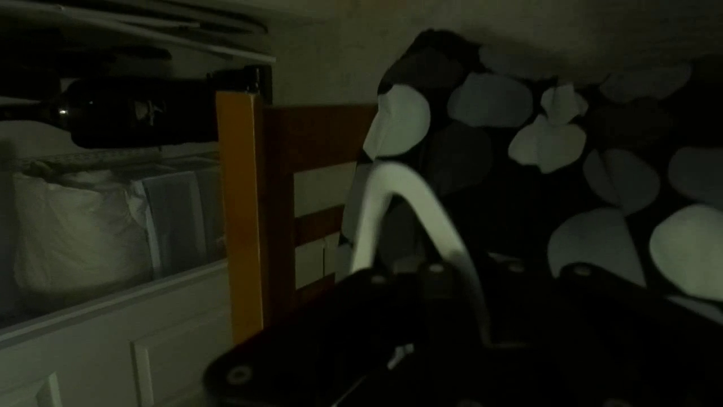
Relative to the camera, is point (531,152) nearer than point (213,243)?
Answer: Yes.
Not the pixel distance, the real one: how far is point (400,63) from point (213,243)? A rough figure will do.
Answer: About 1225 mm.
In terms of depth, which comes first from the camera: point (279,156) or point (605,59)?
Answer: Point (279,156).
Please tell me the depth of point (400,63) as seen from the camera. A rough figure will do.
Answer: About 626 mm.
